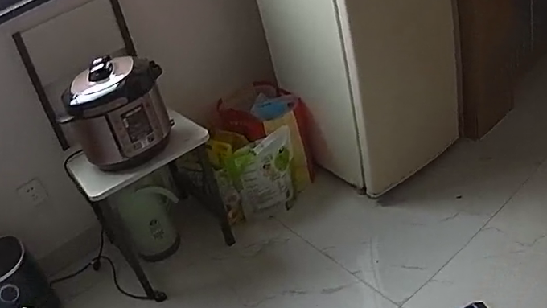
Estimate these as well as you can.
Rotate the picture 90 degrees clockwise: which edge, top or bottom, is the fridge near column 361, row 26 now closer to? bottom
To tow the pressure cooker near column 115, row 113 closer to the centre of the photo, which side of it should the rope be tied to, left or right? right
Suppose someone pokes the pressure cooker so it slides left in the picture; does it go toward the centre or away from the centre of the frame? away from the centre
